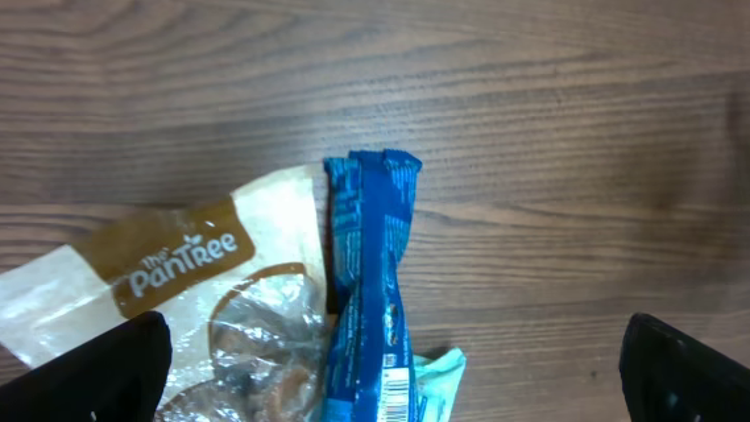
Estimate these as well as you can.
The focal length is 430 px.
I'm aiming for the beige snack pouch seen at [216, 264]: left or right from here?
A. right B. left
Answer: B
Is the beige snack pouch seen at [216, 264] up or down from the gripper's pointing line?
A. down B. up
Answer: A
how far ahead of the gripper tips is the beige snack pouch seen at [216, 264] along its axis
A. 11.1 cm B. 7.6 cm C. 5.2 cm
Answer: A
